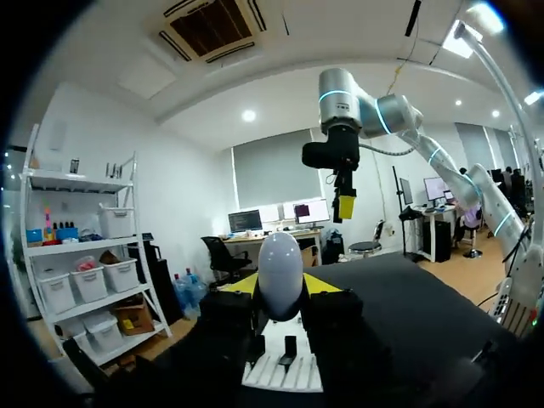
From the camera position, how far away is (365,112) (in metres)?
0.343

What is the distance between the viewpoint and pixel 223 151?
11.219 feet

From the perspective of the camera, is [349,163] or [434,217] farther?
[434,217]

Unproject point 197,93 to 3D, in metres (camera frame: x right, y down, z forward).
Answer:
(-0.981, -1.343, 1.642)

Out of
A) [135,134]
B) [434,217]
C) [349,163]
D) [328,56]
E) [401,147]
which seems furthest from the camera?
[401,147]

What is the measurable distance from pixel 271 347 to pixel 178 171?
2.614 m

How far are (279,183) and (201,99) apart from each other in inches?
74.22

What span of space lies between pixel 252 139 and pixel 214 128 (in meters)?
0.859

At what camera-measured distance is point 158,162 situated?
1908 mm

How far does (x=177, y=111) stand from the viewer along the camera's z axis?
5.849 ft

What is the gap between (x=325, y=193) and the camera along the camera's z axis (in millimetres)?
2902

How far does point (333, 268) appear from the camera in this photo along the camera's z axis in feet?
2.357

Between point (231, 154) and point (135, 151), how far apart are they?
2287mm

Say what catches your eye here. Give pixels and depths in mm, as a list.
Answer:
- earbud case [280, 274]: 83 mm

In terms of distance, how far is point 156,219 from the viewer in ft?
5.918

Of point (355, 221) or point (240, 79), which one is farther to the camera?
point (355, 221)

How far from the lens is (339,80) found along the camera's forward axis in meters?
0.323

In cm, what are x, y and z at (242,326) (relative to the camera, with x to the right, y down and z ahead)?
(-1.6, 5.0, 6.2)
